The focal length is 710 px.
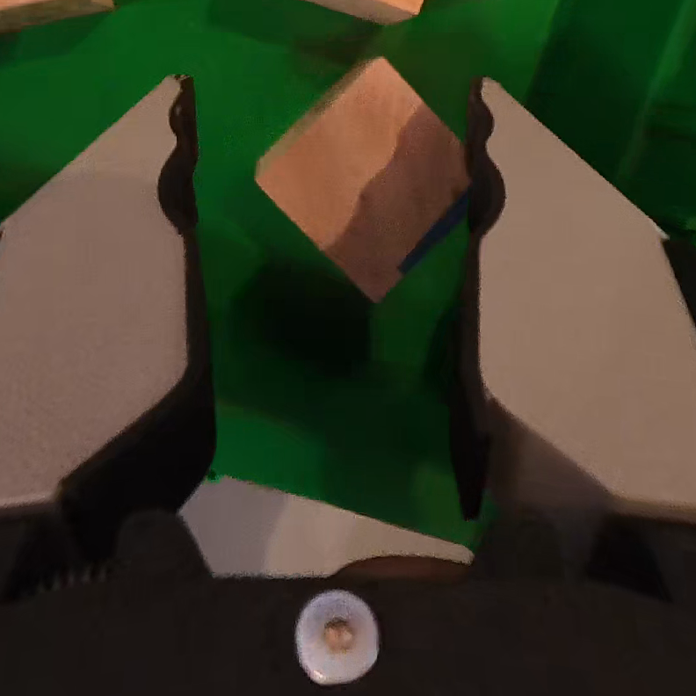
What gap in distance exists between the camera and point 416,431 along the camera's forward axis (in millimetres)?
180

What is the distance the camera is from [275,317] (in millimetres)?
198

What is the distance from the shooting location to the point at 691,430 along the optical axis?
0.243 ft

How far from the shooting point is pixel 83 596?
2.29 inches

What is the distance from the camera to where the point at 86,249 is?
89 mm

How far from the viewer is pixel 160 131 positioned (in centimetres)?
10.7

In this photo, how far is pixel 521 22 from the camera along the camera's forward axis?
0.18 meters

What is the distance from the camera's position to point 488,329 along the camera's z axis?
82 millimetres
